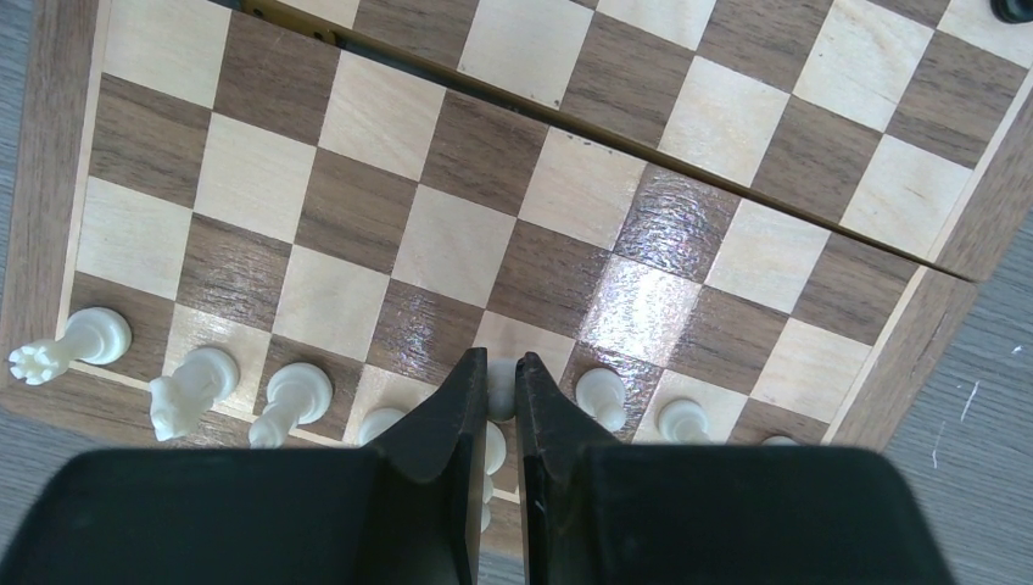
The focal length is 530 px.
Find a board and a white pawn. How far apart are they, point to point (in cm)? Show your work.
Board: pixel (313, 212), depth ≈ 15.6 cm
White pawn: pixel (299, 390), depth ≈ 16.2 cm
Offset across the image ≈ 5.4 cm
Depth offset = 16.2 - 15.6 = 0.6 cm
Straight-line distance = sqrt(offset across the image^2 + depth offset^2) = sqrt(5.4^2 + 0.6^2) = 5.4 cm
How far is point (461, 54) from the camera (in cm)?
14.6
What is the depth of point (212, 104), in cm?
14.7
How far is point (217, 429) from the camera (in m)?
0.174
